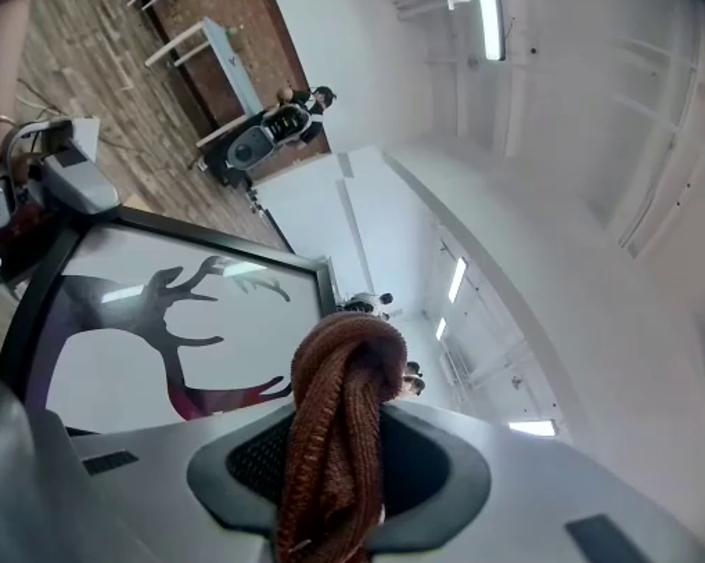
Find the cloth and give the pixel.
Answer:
[340,444]

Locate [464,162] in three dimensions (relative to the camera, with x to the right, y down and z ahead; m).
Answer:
(1.395, -1.482, 2.294)

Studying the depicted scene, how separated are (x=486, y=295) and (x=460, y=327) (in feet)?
5.61

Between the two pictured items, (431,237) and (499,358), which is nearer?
(499,358)

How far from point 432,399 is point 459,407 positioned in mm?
793

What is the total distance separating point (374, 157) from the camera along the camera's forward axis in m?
3.43

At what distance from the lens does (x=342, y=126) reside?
118.22 inches

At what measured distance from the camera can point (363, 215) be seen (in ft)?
13.98

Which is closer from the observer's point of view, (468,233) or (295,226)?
(468,233)

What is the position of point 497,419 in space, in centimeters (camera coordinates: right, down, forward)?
(345.7, 315.2, 380.9)

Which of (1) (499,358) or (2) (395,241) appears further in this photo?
(2) (395,241)

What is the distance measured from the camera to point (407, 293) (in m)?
6.54

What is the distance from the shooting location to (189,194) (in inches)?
65.35

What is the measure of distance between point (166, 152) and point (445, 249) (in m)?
4.95

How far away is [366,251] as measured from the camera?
4.97 meters

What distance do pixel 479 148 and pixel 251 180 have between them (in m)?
3.59

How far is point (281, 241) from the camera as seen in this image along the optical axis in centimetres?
426.6

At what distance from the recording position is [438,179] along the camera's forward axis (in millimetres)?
2199
